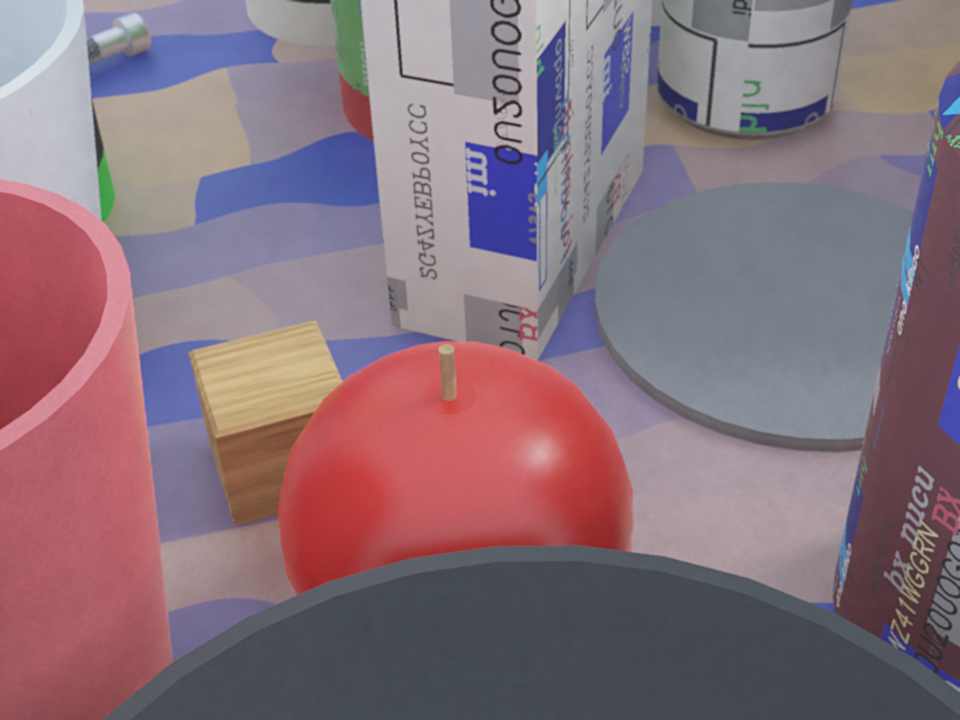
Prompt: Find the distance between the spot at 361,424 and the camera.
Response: 22.4 cm

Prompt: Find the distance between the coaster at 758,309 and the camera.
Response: 32.5 cm

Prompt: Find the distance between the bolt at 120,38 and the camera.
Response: 43.1 cm

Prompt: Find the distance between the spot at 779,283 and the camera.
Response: 33.3 cm

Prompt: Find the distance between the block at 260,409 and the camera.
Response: 26.9 cm

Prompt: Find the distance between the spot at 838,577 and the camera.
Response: 25.2 cm

